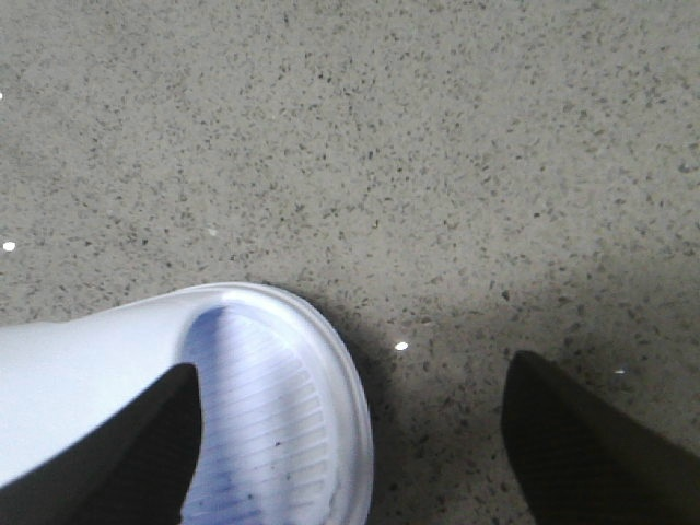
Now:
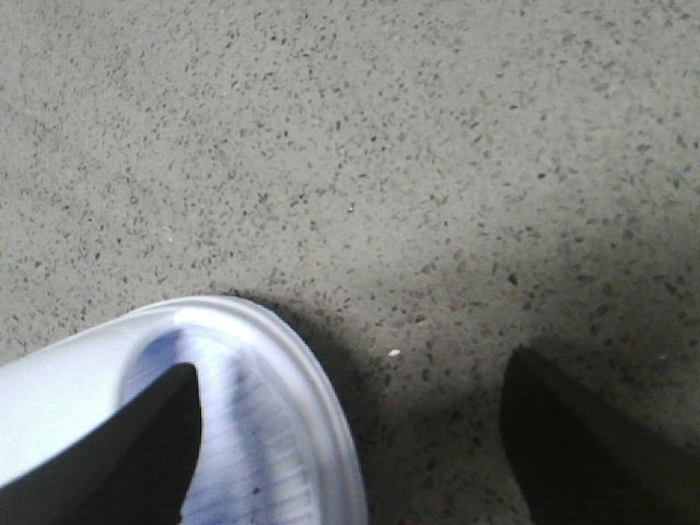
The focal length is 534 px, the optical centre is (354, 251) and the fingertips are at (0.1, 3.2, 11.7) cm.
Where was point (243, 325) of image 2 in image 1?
[282, 308]
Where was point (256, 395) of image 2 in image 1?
[288, 364]
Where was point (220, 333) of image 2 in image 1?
[261, 312]
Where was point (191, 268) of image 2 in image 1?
[230, 260]
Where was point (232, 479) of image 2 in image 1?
[256, 435]
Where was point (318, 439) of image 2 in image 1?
[340, 403]
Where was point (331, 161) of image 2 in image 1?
[362, 184]
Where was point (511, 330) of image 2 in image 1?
[500, 336]
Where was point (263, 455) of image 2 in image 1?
[287, 415]
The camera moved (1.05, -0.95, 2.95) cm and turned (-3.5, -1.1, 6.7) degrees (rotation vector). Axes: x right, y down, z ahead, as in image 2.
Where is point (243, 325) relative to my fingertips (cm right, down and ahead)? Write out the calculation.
Same point in image 1: (282, 308)
Lens distortion: small
With the camera's turn undone = (282, 308) rotated by (3.5, 1.1, -6.7) degrees = (298, 283)
Parallax in x = 298 - 243 = 55 px
Pixels from centre = 298 - 354 = -56 px
Depth = (focal length * move right - pixels from centre * move ahead) / parallax = (534 * 1.05 - (-56) * 2.95) / 55 = (560.7 - (-165.2)) / 55 = 725.9 / 55 = 13.2 cm
Right of the camera = (x - centre x) * depth / focal length = (243 - 354) * 13.2 / 534 = -2.7 cm
Down from the camera = (y - centre y) * depth / focal length = (325 - 251) * 13.2 / 534 = 1.8 cm
From the fingertips = (right, down, depth) - fingertips = (-2.7, 1.8, 13.2) - (0.1, 3.2, 11.7) = (-2.8, -1.4, 1.5) cm
Between the fingers? no
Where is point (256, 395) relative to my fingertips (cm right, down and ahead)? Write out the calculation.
Same point in image 1: (288, 364)
Lens distortion: small
With the camera's turn undone = (288, 364) rotated by (3.5, 1.1, -6.7) degrees = (311, 336)
Parallax in y = 336 - 395 = -59 px
Pixels from centre = 336 - 251 = 85 px
Depth = (focal length * move down - pixels from centre * move ahead) / parallax = (534 * (-0.95) - 85 * 2.95) / (-59) = (-507.3 - 250.75) / (-59) = -758.05 / (-59) = 12.8 cm
Right of the camera = (x - centre x) * depth / focal length = (256 - 354) * 12.8 / 534 = -2.3 cm
Down from the camera = (y - centre y) * depth / focal length = (395 - 251) * 12.8 / 534 = 3.5 cm
From the fingertips = (right, down, depth) - fingertips = (-2.3, 3.5, 12.8) - (0.1, 3.2, 11.7) = (-2.4, 0.3, 1.1) cm
Between the fingers? maybe
